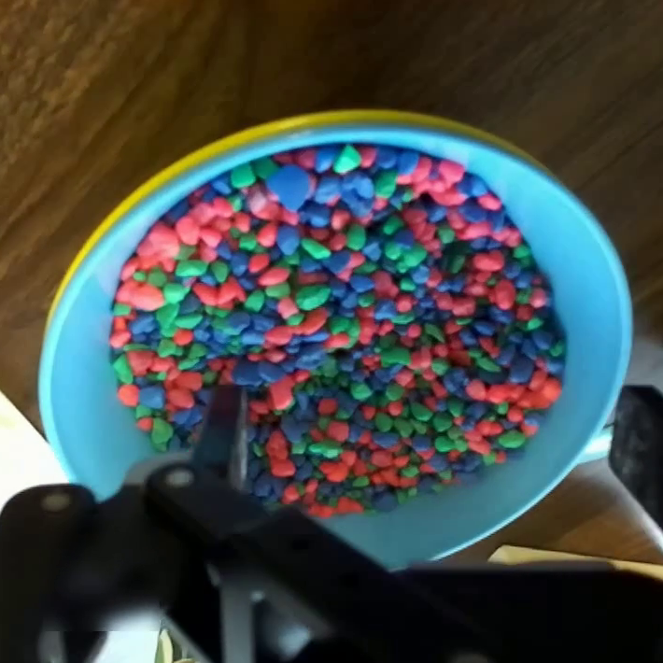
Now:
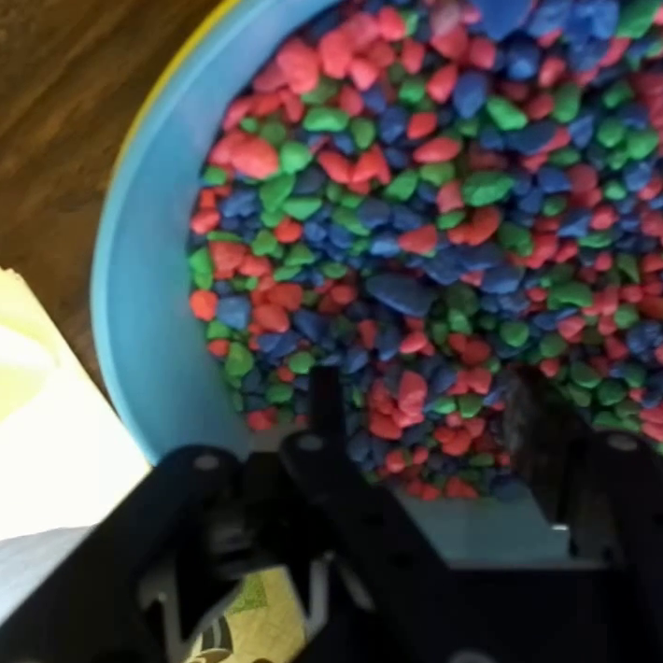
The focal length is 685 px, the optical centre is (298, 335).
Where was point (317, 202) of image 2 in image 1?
[199, 316]
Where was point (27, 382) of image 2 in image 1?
[3, 460]
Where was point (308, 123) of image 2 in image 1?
[179, 272]
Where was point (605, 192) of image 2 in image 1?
[401, 287]
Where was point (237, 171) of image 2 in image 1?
[136, 305]
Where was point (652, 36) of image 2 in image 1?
[401, 191]
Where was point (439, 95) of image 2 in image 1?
[267, 242]
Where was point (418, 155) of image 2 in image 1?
[261, 281]
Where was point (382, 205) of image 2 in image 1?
[244, 315]
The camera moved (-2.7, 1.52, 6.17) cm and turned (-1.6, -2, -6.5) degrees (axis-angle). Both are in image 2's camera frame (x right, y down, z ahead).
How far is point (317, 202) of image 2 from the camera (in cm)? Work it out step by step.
In image 1: (199, 316)
Lens distortion: small
Corrected for the turn = (199, 316) rotated by (1.6, 2, 6.5) degrees = (227, 287)
Shift in x = 227 − 317 = -90 px
Pixels from centre = 227 − 298 = -71 px
Depth = (focal length × move right − pixels from centre × move ahead) / shift = (685 × (-2.7) − (-71) × 6.17) / (-90) = (-1849.5 − (-438.07)) / (-90) = -1411.43 / (-90) = 15.7 cm
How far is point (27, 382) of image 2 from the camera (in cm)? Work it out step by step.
In image 1: (3, 460)
Lens distortion: small
Corrected for the turn = (3, 460) rotated by (1.6, 2, 6.5) degrees = (21, 407)
Shift in y = 407 − 382 = 25 px
Pixels from centre = 407 − 335 = 72 px
Depth = (focal length × move down − pixels from centre × move ahead) / shift = (685 × 1.52 − 72 × 6.17) / 25 = (1041.2 − 444.24) / 25 = 596.96 / 25 = 23.9 cm
